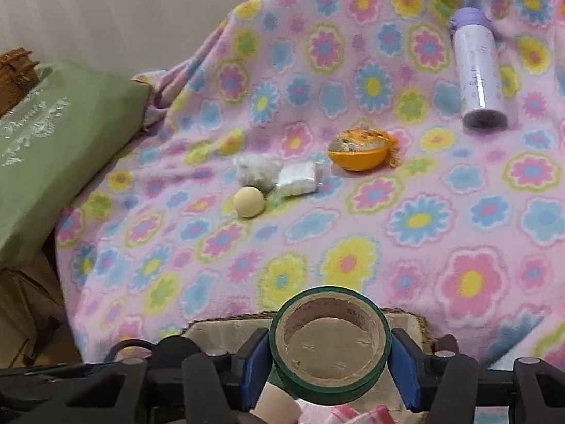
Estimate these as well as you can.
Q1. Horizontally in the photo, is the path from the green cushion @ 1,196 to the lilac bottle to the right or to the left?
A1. Right.

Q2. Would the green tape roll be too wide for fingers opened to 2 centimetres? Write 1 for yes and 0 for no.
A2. 1

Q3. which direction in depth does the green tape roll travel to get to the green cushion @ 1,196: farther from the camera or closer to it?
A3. Farther.

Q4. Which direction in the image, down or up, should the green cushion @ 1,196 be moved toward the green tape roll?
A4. Down.

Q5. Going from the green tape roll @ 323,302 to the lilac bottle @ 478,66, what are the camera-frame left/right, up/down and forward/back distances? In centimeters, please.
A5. Right: 20.3 centimetres, up: 26.4 centimetres and forward: 32.1 centimetres.

